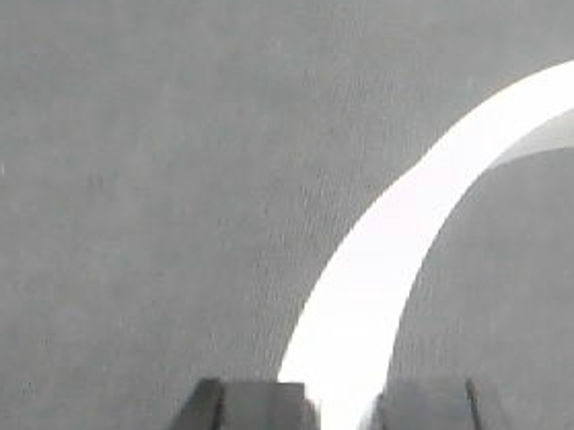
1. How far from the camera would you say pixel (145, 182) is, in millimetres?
511 mm.
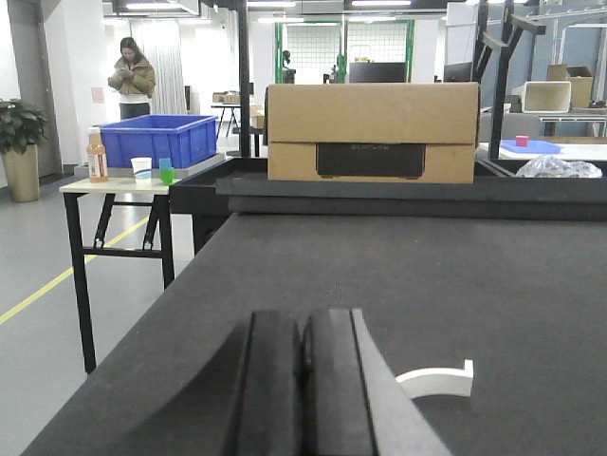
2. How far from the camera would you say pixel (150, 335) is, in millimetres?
585 mm.
